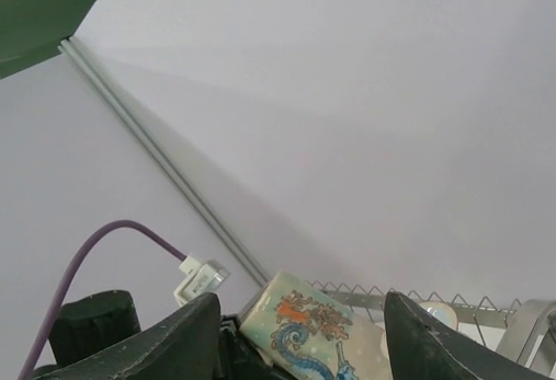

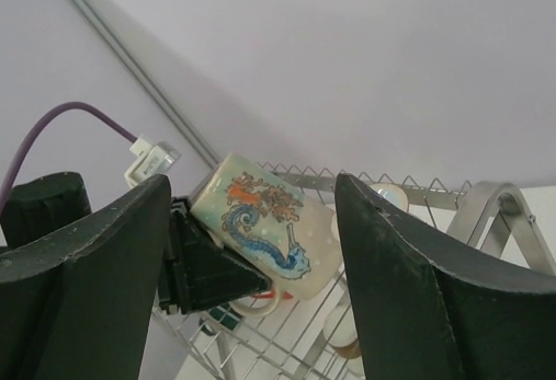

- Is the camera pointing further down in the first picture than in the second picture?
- no
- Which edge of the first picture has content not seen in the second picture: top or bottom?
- top
